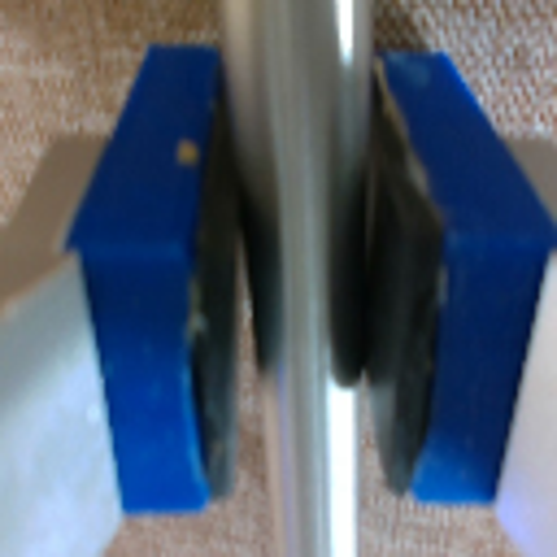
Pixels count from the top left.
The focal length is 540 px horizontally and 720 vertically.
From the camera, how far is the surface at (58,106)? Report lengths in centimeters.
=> 13.2 cm.
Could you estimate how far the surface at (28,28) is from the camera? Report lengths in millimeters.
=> 126 mm.
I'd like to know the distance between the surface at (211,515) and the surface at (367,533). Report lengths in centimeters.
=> 5.4 cm.
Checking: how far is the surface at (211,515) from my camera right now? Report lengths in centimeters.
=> 18.7 cm.
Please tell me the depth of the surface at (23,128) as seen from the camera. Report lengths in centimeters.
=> 13.6 cm.
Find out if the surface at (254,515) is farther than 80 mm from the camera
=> Yes.
